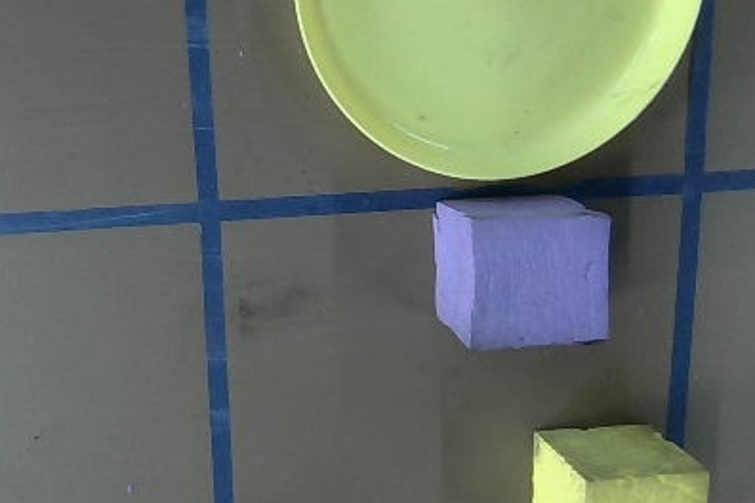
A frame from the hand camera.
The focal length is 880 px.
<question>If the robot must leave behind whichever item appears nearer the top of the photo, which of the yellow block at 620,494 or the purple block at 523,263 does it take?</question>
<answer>The yellow block</answer>
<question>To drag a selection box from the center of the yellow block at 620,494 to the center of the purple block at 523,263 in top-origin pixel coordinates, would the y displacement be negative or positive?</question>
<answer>Negative</answer>
